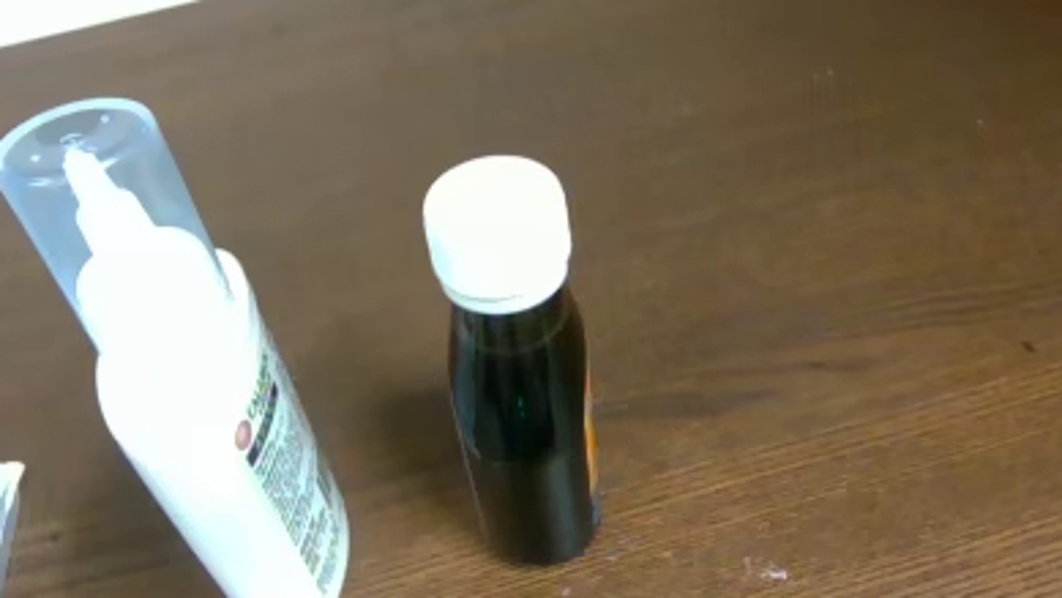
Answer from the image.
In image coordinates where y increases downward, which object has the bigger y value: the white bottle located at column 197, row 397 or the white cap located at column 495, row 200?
the white bottle

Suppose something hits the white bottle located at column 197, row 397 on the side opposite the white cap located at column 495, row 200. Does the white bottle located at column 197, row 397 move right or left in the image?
right

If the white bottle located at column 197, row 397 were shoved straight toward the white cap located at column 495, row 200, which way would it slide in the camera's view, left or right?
right

